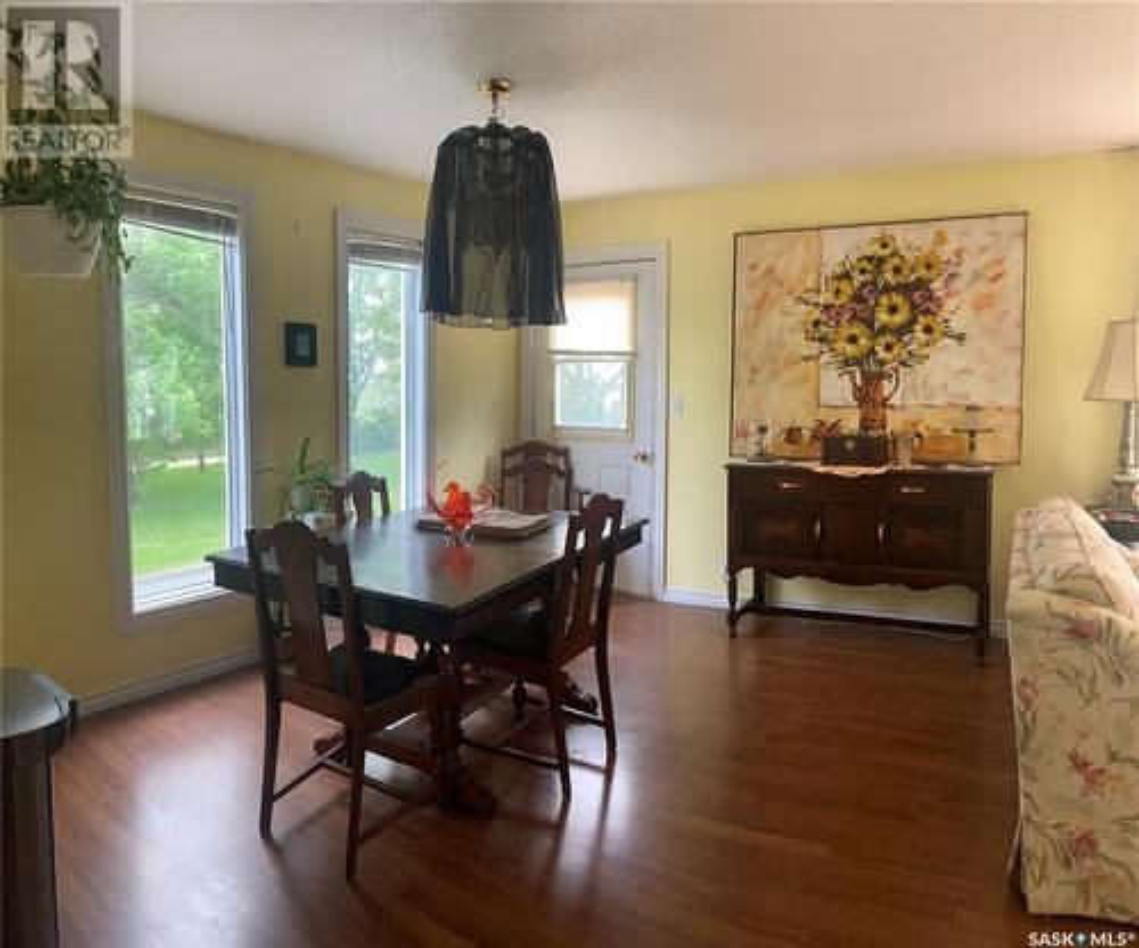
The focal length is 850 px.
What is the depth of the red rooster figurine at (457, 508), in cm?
306.1
